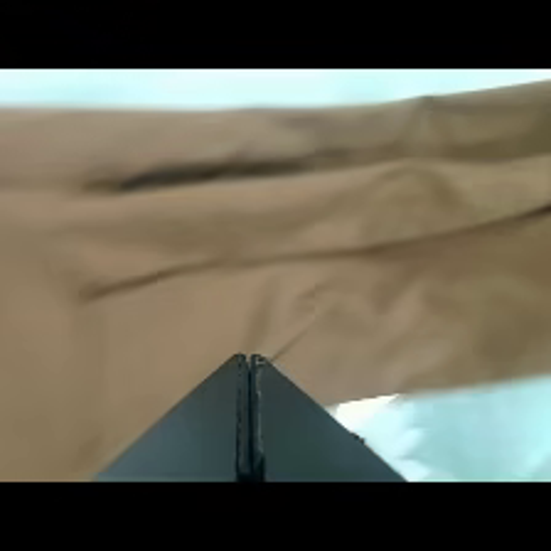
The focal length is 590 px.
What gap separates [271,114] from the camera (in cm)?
31.4

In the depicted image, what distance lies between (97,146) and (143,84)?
3.7 centimetres

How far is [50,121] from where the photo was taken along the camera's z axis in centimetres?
25.4

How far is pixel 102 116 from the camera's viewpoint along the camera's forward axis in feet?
0.87

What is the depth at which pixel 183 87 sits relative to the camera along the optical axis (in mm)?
285

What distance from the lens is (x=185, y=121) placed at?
0.29 metres

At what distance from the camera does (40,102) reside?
0.25 metres

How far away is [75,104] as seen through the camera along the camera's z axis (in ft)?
0.84

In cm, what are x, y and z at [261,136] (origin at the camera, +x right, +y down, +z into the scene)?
(0.3, -7.8, 31.1)

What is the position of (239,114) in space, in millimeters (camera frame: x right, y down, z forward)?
(-9, -88, 304)

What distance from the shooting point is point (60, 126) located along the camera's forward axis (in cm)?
25.7

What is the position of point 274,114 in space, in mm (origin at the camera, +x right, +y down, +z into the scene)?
(9, -91, 315)

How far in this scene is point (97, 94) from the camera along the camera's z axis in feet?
0.86
